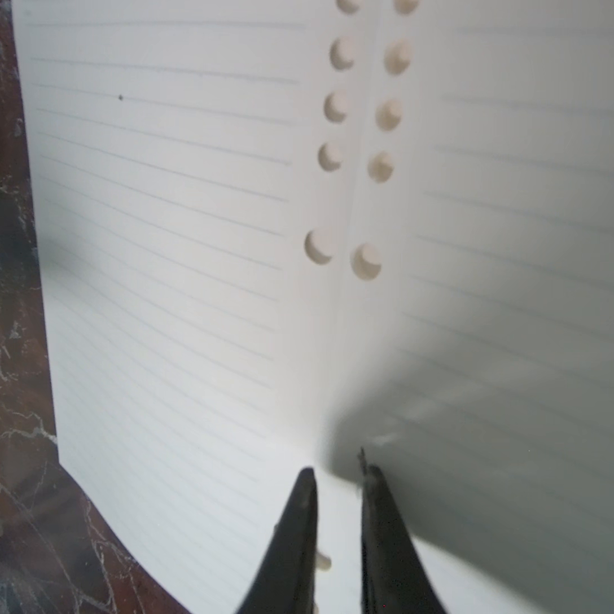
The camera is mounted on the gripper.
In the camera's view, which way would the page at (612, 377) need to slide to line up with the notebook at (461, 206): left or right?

Left

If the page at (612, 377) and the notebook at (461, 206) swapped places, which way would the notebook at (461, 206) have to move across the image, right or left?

Right

